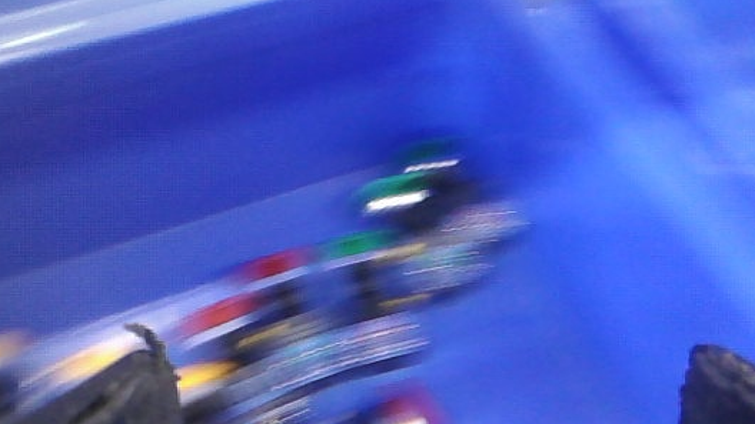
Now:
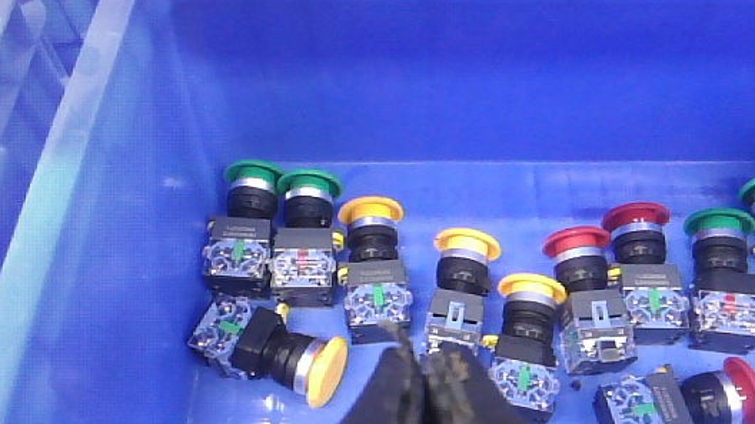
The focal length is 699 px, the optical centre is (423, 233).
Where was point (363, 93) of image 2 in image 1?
out of view
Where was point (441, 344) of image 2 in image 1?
out of view
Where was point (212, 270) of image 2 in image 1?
out of view
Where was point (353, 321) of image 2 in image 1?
out of view
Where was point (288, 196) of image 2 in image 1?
out of view
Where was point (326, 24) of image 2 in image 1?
out of view
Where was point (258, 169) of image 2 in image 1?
out of view
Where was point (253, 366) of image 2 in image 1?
out of view
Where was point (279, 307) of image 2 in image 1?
out of view
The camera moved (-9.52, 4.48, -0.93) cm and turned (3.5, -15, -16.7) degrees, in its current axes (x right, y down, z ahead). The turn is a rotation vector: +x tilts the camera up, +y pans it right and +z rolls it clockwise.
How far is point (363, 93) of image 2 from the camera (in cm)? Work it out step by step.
Same point in image 1: out of view, so can't triangulate
Estimated depth ≈ 40.1 cm
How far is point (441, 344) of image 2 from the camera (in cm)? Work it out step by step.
Same point in image 1: out of view, so can't triangulate
Estimated depth ≈ 35.9 cm
